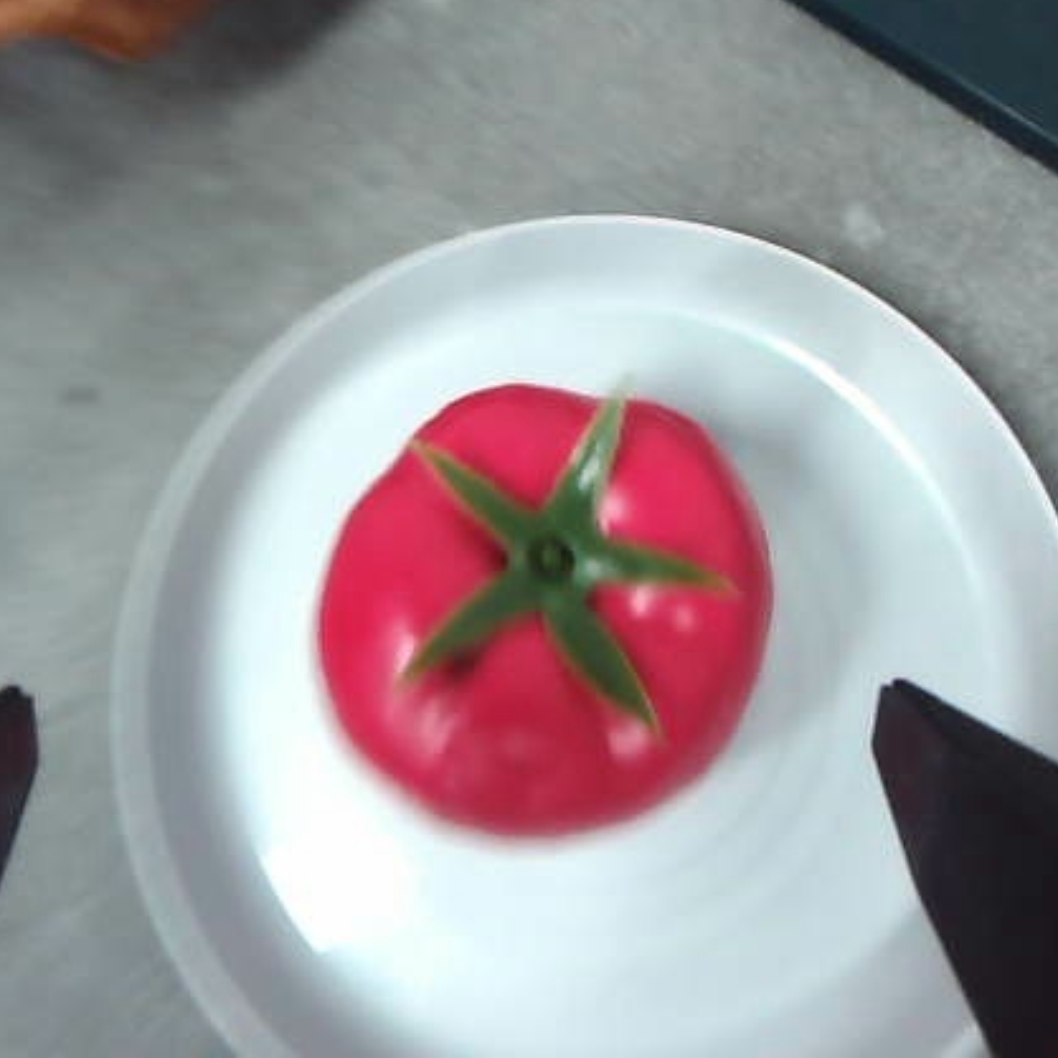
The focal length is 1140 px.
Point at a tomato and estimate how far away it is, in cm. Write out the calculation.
Pixel: (549, 587)
Endpoints: (326, 583), (763, 643)
Size in the image = √((763 − 326)² + (643 − 583)²) = 441 px
Real size ≈ 7.2 cm
Distance = focal length × real size ÷ size in the image = 1140 × 7.2 ÷ 441 = 18.6 cm
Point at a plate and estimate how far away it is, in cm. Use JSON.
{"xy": [742, 919], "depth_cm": 21.6}
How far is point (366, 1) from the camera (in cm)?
29.9
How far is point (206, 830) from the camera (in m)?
0.237
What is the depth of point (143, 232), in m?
0.295
